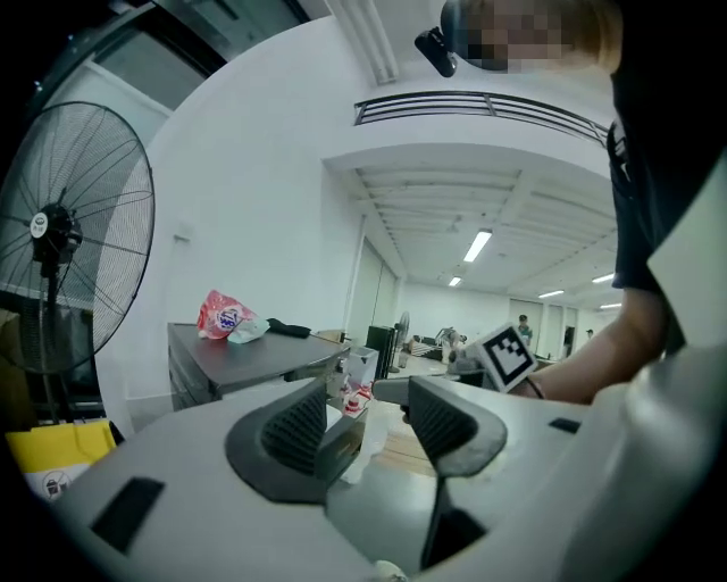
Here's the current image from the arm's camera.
Comparing pixel (337, 233) and pixel (479, 275), the more distant object is pixel (479, 275).
In this photo, of pixel (462, 265) and pixel (353, 276), the one closer to the camera is pixel (353, 276).
From pixel (433, 154) to pixel (344, 313) it is 2.21 metres.
